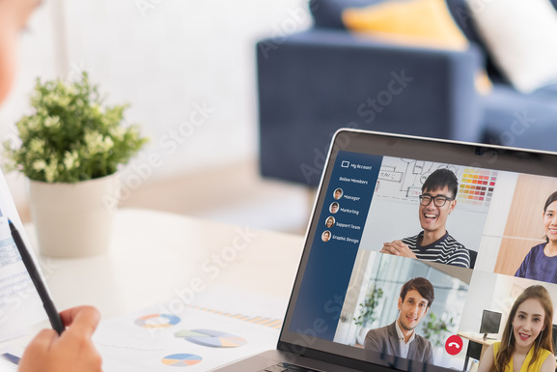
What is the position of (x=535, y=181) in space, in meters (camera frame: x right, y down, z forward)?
(0.24, 0.00, 0.89)

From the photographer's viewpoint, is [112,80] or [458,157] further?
[112,80]

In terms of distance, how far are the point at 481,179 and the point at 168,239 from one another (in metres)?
0.62

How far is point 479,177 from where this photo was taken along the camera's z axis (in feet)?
3.01

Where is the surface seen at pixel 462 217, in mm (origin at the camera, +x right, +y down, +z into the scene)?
(173, 30, 903)

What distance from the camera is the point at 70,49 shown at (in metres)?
3.92

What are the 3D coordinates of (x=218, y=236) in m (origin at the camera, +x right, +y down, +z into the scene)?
(-0.09, 0.07, 1.42)

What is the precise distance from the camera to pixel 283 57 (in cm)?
335

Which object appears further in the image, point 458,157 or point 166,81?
point 166,81

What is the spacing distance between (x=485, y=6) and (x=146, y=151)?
60.8 inches

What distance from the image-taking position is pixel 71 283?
1211 millimetres

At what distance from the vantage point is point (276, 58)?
337 centimetres

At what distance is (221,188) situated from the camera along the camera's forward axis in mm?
4219

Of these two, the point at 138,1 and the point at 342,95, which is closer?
the point at 342,95

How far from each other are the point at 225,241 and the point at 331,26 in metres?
2.21

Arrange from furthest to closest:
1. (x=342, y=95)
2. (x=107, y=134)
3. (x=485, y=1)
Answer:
(x=485, y=1), (x=342, y=95), (x=107, y=134)

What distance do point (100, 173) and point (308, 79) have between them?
2050 mm

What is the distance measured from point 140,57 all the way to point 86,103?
2905 mm

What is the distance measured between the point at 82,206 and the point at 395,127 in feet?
6.61

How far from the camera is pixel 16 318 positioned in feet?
3.50

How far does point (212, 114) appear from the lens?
14.9 feet

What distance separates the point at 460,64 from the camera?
3.02 meters

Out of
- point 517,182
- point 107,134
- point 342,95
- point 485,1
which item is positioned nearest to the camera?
point 517,182
